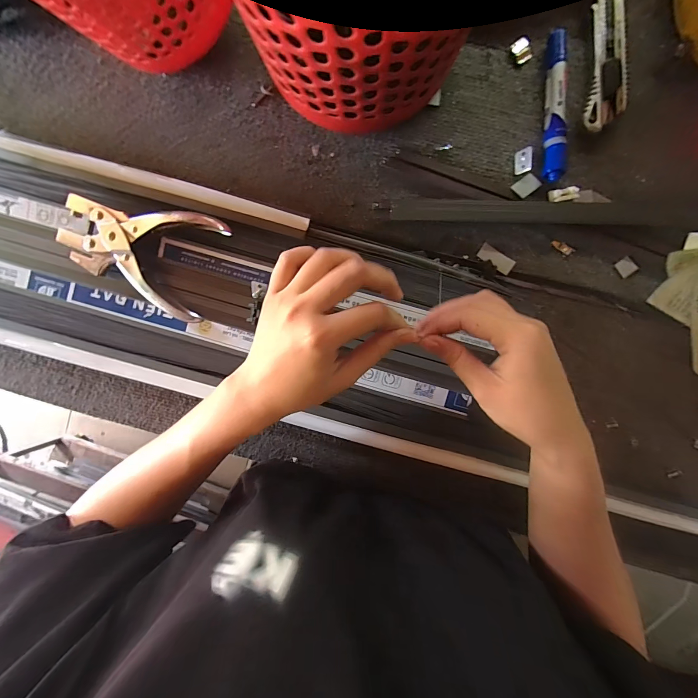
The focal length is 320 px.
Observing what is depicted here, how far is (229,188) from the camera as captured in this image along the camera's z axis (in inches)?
13.03

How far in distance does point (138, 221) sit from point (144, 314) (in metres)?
0.089

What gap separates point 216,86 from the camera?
0.326 metres

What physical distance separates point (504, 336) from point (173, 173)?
0.351 m

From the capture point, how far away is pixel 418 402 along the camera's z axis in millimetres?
321

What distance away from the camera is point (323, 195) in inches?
12.94

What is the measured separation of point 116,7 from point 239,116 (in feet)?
0.358

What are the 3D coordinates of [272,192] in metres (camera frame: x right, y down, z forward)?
(-0.078, -0.160, 0.329)

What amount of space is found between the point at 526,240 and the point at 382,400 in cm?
21.4

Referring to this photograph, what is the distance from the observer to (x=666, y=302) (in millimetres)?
313

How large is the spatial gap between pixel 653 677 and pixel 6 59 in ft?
2.594

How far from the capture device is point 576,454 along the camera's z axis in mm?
219

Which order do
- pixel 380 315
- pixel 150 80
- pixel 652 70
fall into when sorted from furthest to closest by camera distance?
pixel 150 80
pixel 652 70
pixel 380 315

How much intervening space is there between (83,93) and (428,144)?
357mm

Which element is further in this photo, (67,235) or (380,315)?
(67,235)

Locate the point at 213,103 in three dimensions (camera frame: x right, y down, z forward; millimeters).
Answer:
(-138, -249, 327)

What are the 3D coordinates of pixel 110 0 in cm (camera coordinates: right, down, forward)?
(-17.1, -25.1, 23.2)

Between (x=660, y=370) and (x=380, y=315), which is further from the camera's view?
(x=660, y=370)

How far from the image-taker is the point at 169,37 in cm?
27.4

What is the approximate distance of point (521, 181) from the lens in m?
0.314

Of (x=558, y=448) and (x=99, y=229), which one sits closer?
(x=558, y=448)

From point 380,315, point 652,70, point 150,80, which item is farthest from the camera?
point 150,80

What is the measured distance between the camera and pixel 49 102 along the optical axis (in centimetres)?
33.4
